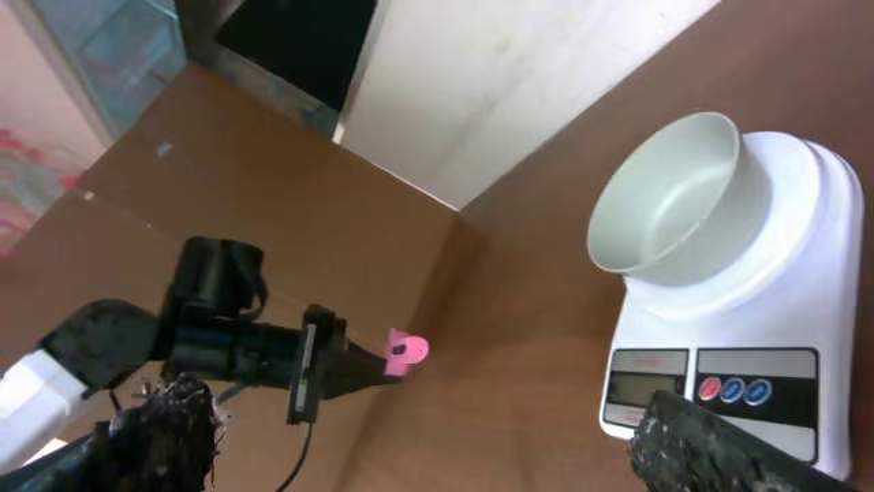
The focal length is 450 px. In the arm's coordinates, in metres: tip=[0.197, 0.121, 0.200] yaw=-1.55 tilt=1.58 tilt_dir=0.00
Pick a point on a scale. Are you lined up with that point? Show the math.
Scale: at (765, 295)
Going straight down, the gripper lands: below the image
Error right in the image ≈ 0.051 m
Error up in the image ≈ 0.148 m
Image right, in the arm's axes = (cos(yaw), sin(yaw)) = (cos(-1.55), sin(-1.55)) = (0.021, -1.000)
Image up, in the arm's axes = (-sin(yaw), cos(yaw)) = (1.000, 0.021)
Move = error right * image right + error up * image up = 0.051 * (0.021, -1.000) + 0.148 * (1.000, 0.021) = (0.149, -0.048) m
Goal = tip + move = (0.197, 0.121) + (0.149, -0.048) = (0.346, 0.073) m
Length of the move = sqrt(0.149^2 + (-0.048)^2) = 0.157 m
Lined up (within 0.02 m)? 0.157 >= 0.02, so no
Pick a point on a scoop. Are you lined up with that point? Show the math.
Scoop: at (407, 351)
Going straight down, the gripper lands: below the image
Error right in the image ≈ -0.170 m
Error up in the image ≈ 0.267 m
Image right, in the arm's axes = (cos(yaw), sin(yaw)) = (cos(-1.55), sin(-1.55)) = (0.021, -1.000)
Image up, in the arm's axes = (-sin(yaw), cos(yaw)) = (1.000, 0.021)
Move = error right * image right + error up * image up = -0.170 * (0.021, -1.000) + 0.267 * (1.000, 0.021) = (0.263, 0.176) m
Goal = tip + move = (0.197, 0.121) + (0.263, 0.176) = (0.460, 0.297) m
Length of the move = sqrt(0.263^2 + 0.176^2) = 0.316 m
Lined up (within 0.02 m)? 0.316 >= 0.02, so no
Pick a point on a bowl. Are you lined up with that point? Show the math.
Bowl: at (669, 192)
Going straight down, the gripper lands: below the image
Error right in the image ≈ 0.071 m
Error up in the image ≈ 0.256 m
Image right, in the arm's axes = (cos(yaw), sin(yaw)) = (cos(-1.55), sin(-1.55)) = (0.021, -1.000)
Image up, in the arm's axes = (-sin(yaw), cos(yaw)) = (1.000, 0.021)
Move = error right * image right + error up * image up = 0.071 * (0.021, -1.000) + 0.256 * (1.000, 0.021) = (0.257, -0.066) m
Goal = tip + move = (0.197, 0.121) + (0.257, -0.066) = (0.454, 0.055) m
Length of the move = sqrt(0.257^2 + (-0.066)^2) = 0.265 m
Lined up (within 0.02 m)? 0.265 >= 0.02, so no
